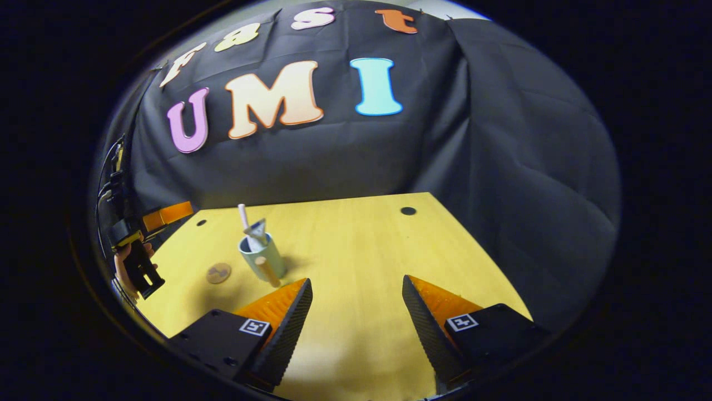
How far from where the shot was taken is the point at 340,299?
0.295 metres

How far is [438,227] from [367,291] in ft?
0.993

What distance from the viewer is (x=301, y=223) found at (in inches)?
22.09

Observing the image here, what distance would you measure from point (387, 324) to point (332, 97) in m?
0.723

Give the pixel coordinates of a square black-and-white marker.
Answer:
(251, 327)

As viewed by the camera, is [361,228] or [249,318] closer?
[249,318]

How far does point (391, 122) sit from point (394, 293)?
1.946ft

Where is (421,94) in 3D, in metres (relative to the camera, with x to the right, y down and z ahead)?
(0.247, -0.472, 0.521)

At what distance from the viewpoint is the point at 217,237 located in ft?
1.554

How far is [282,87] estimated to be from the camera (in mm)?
450

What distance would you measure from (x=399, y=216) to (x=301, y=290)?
0.475 meters

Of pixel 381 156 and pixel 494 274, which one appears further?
pixel 381 156

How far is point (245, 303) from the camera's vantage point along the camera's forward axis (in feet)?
0.863

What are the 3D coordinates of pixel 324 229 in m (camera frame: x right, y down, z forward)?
(-0.094, 0.081, 0.527)

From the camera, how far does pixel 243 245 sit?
327 mm

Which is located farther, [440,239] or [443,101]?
[443,101]

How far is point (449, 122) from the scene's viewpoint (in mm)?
582

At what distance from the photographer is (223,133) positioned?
478 millimetres
